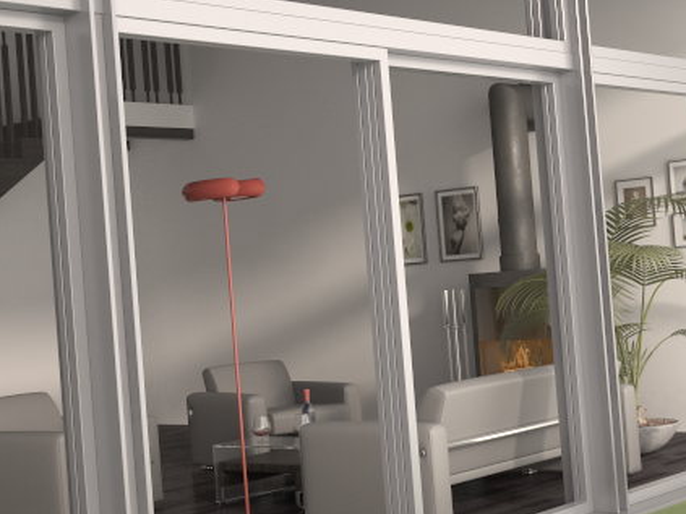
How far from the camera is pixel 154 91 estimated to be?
43.0ft

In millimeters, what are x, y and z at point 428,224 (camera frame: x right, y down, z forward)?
(691, -264, 11821)

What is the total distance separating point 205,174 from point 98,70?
8664 millimetres

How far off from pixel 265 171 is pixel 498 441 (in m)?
5.78

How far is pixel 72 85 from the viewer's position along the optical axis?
4751 millimetres

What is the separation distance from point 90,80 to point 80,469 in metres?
1.29

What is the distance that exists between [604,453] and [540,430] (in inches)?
27.3

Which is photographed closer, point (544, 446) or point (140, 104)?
point (544, 446)

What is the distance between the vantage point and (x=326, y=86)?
1242 cm

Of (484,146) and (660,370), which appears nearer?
(660,370)

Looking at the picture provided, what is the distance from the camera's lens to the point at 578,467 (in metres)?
7.28

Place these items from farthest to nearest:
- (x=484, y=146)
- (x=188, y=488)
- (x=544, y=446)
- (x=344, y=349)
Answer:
(x=344, y=349) → (x=484, y=146) → (x=188, y=488) → (x=544, y=446)

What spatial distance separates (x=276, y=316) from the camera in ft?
42.2

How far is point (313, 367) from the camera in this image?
12.6 meters

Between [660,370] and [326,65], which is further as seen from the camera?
[326,65]

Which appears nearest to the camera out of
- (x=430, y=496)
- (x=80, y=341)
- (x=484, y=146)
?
(x=80, y=341)

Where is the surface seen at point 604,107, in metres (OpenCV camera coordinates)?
(1.91, -1.10, 10.83)

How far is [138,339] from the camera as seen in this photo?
15.6 feet

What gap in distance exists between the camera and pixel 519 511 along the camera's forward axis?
7563 millimetres

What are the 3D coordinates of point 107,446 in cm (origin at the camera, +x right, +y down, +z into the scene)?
(-78, 63, 470)

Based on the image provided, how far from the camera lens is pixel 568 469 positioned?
290 inches

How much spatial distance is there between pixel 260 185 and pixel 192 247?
21.7 ft

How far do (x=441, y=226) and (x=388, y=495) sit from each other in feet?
19.1
